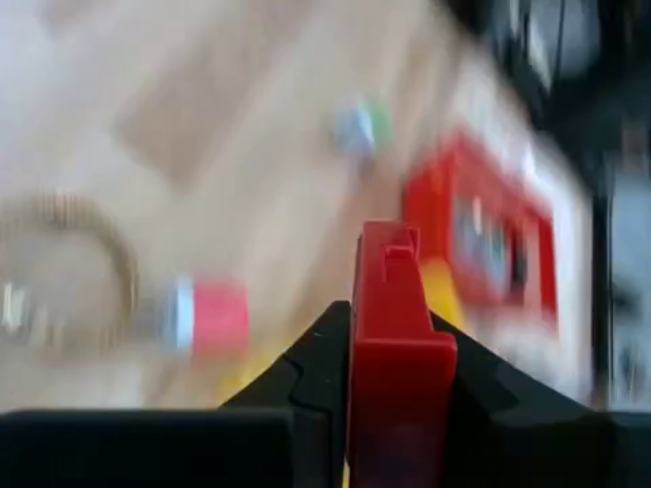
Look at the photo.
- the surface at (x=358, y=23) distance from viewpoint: 372 millimeters
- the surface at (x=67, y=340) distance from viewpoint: 183 millimeters
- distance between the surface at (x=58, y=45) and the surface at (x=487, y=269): 288 millimeters
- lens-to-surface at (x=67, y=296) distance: 187 millimeters
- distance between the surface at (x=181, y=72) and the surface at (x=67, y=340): 153 millimeters
